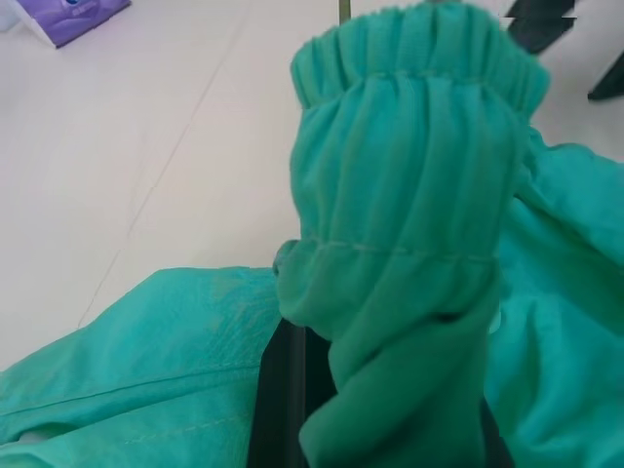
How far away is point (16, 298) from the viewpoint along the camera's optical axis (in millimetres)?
267

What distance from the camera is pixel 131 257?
26.6 cm

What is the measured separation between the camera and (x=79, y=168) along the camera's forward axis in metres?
0.335

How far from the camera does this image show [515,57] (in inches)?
2.21

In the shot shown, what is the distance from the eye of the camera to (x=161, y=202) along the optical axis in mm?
289

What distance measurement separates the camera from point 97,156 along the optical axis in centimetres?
33.9

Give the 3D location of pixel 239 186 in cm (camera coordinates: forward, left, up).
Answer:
(28.0, 5.4, 3.6)

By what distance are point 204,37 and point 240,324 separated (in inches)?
16.06

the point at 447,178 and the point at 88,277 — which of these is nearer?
the point at 447,178

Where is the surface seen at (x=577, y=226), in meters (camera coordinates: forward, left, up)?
(0.122, -0.085, 0.003)

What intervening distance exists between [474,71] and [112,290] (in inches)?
10.23

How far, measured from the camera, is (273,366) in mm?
72

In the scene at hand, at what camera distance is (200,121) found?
334 millimetres

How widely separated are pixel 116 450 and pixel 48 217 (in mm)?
284

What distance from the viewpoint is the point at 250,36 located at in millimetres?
400

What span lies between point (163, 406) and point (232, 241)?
16.4 cm

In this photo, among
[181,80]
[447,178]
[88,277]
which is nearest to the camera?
[447,178]

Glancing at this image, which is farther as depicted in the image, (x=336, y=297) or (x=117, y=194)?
(x=117, y=194)

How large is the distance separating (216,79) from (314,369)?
36.0 centimetres

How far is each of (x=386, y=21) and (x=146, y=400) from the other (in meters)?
0.105

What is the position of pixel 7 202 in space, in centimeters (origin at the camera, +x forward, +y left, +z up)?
(33.0, 26.7, 3.0)

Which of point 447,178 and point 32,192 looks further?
point 32,192

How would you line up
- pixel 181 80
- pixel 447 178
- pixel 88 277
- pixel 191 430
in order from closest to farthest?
pixel 447 178
pixel 191 430
pixel 88 277
pixel 181 80
